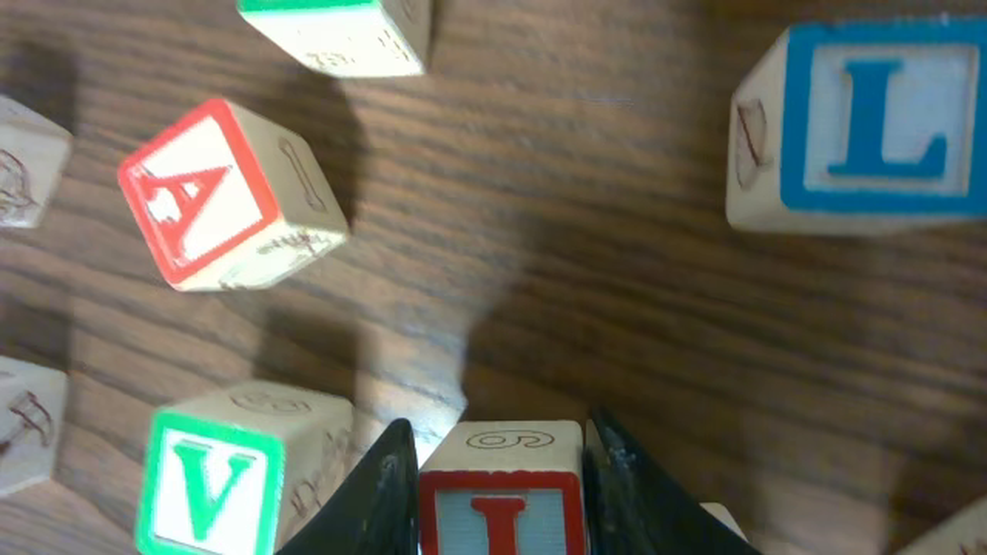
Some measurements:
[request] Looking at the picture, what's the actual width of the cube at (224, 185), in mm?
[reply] 40
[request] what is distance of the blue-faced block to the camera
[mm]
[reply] 78
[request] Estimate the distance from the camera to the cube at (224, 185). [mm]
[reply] 97
